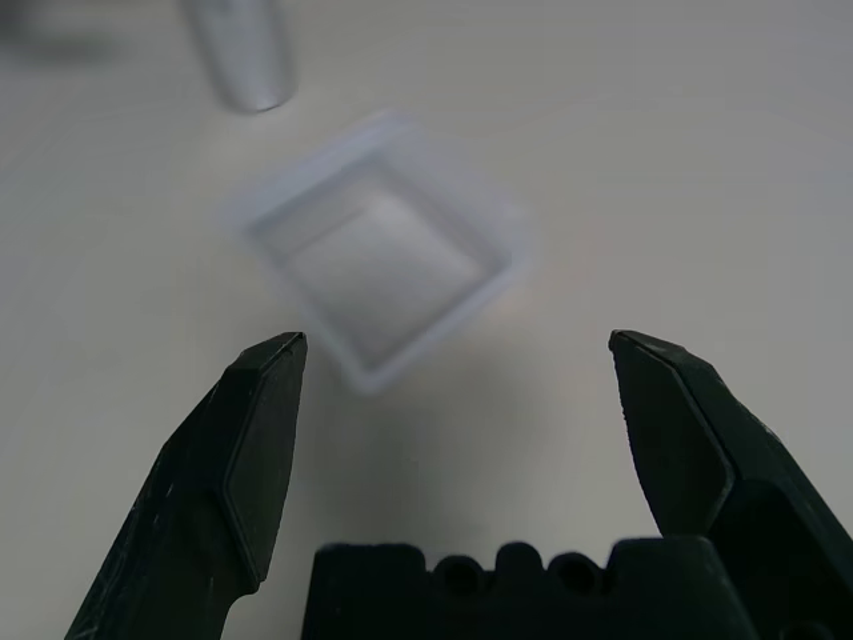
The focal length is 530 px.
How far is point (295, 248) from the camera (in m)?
0.271
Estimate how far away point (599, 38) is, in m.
0.361
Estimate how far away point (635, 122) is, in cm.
31.3
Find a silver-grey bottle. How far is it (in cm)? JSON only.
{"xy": [241, 39], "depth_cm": 30.3}
